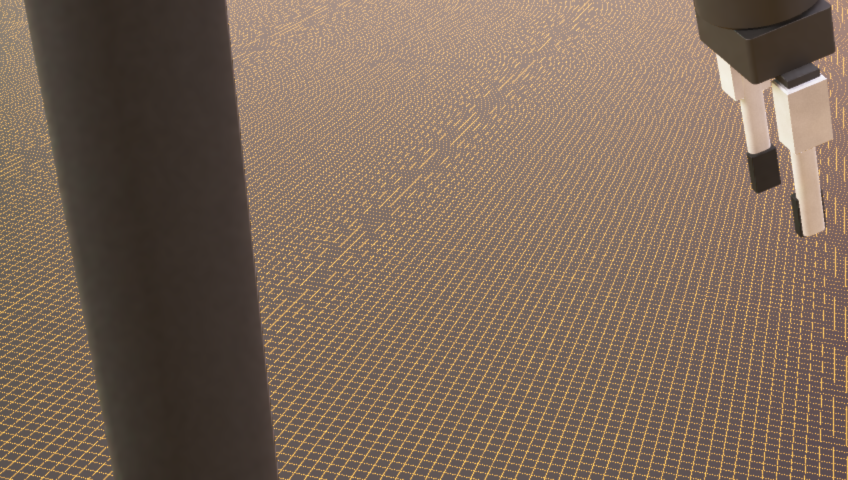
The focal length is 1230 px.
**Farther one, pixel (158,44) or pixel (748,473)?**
pixel (748,473)

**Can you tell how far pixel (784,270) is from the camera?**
147.1 centimeters

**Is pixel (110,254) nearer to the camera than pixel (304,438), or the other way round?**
pixel (110,254)

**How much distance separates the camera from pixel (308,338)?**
125.0 centimeters

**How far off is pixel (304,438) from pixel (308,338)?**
19.1 centimeters

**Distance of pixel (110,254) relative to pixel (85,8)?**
8.0 centimeters

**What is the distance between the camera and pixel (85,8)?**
35.2 centimeters

